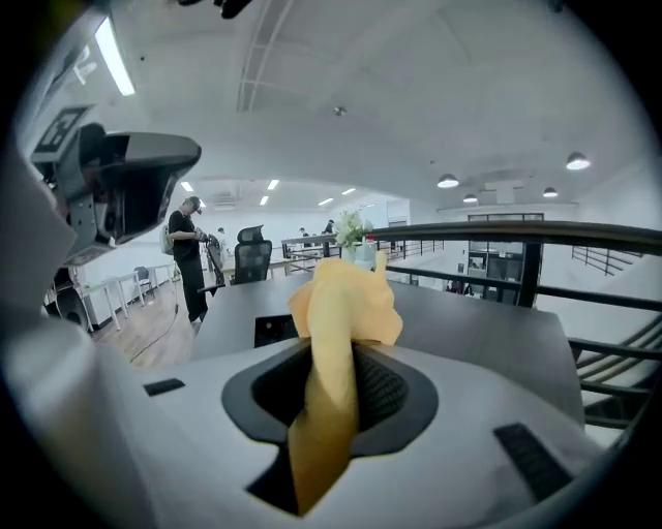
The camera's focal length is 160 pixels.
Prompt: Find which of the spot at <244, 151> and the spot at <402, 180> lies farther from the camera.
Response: the spot at <402, 180>

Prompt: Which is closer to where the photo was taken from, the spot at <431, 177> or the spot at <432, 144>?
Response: the spot at <432, 144>

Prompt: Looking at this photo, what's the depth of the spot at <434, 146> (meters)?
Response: around 2.95 m

